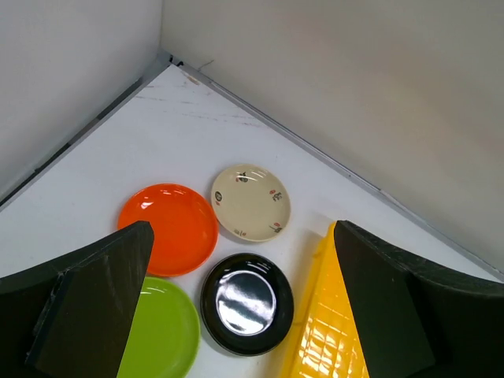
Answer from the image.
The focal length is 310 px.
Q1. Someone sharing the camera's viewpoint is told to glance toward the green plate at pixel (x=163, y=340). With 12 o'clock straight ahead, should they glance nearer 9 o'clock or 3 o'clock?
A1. 9 o'clock

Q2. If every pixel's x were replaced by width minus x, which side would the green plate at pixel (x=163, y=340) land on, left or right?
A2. right

